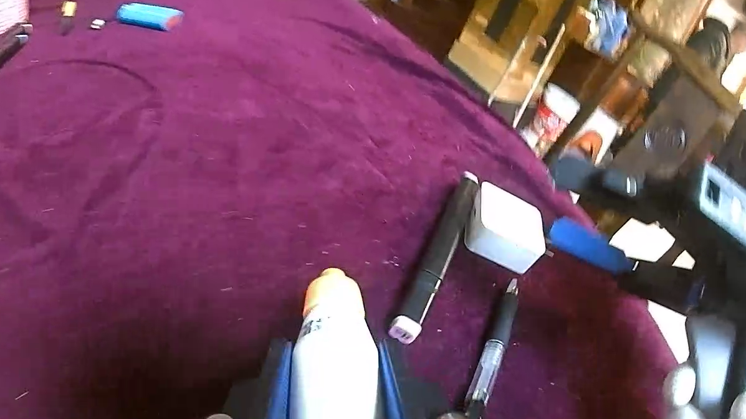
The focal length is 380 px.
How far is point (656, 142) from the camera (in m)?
0.590
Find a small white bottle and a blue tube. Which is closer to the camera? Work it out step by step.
Small white bottle: at (334, 377), depth ≈ 9.7 cm
Blue tube: at (149, 17), depth ≈ 31.5 cm
Comparison: 9.7 < 31.5
Closer: small white bottle
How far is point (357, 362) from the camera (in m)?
0.102
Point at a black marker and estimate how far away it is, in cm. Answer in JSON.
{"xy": [434, 259], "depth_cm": 20.6}
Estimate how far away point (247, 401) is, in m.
0.084
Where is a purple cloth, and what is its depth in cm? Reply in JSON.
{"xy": [151, 203], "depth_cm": 19.1}
